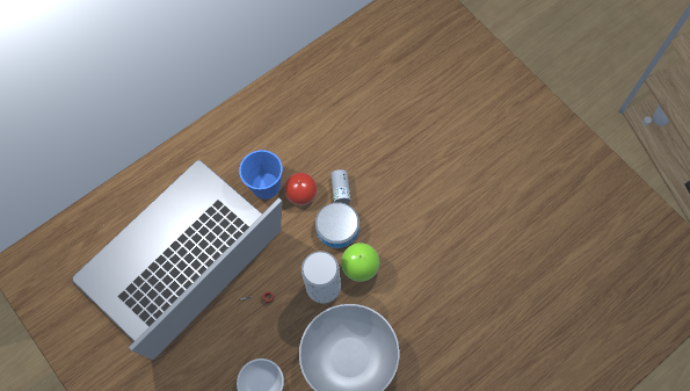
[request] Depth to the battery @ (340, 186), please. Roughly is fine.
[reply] 5 ft
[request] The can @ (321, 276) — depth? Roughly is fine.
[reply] 4 ft
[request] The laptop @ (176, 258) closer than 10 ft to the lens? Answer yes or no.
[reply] Yes
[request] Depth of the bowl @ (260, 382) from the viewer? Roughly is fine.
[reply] 4 ft
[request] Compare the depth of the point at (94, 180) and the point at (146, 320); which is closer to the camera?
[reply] The point at (146, 320)
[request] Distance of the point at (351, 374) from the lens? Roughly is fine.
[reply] 4 ft
